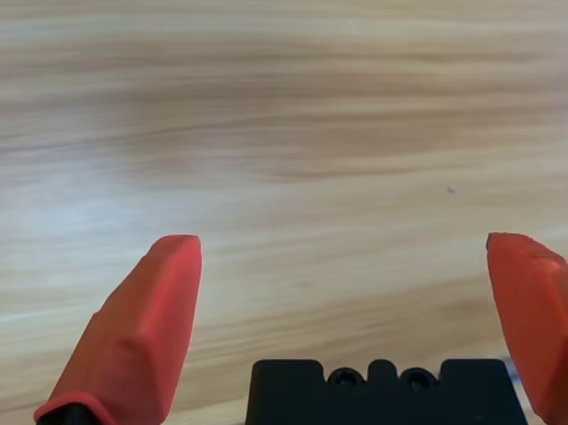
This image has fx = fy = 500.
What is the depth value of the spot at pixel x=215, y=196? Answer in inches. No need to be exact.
roughly 12 inches

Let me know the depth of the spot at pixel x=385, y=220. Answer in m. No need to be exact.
roughly 0.35 metres

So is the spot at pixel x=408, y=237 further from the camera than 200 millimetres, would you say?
yes

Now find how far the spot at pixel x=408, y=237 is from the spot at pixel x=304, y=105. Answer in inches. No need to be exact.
roughly 5 inches

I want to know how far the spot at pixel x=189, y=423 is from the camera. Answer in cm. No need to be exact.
roughly 35 centimetres

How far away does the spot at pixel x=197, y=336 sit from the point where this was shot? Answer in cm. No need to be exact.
roughly 34 centimetres

